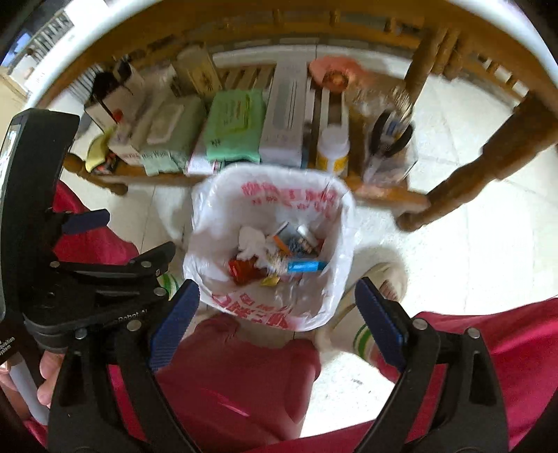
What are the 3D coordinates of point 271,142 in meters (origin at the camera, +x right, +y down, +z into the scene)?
(-0.012, -0.127, 0.318)

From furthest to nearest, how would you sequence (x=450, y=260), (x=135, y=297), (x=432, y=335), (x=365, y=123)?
(x=450, y=260)
(x=365, y=123)
(x=135, y=297)
(x=432, y=335)

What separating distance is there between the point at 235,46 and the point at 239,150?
2.854ft

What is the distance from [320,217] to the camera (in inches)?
15.80

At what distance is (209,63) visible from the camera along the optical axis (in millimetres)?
328

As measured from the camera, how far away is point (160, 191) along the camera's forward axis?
2.012 feet

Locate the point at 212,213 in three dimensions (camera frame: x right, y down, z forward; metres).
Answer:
(-0.107, -0.017, 0.332)

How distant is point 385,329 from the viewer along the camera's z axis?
7.5cm

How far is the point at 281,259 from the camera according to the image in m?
0.453

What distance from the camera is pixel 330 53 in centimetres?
69.7

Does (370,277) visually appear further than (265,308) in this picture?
Yes

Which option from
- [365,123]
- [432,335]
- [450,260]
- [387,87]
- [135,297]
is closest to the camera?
[432,335]

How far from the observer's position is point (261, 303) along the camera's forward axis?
0.336 meters

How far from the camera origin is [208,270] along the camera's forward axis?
346 mm

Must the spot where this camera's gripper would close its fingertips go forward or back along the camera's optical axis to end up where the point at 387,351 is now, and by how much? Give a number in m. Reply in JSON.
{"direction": "back", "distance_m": 0.060}

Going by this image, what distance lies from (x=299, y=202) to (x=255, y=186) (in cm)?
8.3

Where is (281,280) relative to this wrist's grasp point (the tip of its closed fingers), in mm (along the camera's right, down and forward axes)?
(5, 85, 317)

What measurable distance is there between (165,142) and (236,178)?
0.163 m

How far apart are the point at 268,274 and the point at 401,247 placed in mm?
342

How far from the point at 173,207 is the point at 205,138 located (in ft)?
1.061

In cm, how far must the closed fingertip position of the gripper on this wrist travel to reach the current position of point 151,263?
8.4

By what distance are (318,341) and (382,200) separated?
1.062ft

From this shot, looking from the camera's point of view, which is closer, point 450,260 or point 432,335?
point 432,335

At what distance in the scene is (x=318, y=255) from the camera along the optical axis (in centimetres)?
44.6

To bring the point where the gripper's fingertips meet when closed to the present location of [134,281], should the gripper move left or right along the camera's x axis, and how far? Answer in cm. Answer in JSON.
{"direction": "left", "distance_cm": 8.3}

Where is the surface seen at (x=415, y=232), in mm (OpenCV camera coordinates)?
(361, 24, 485)
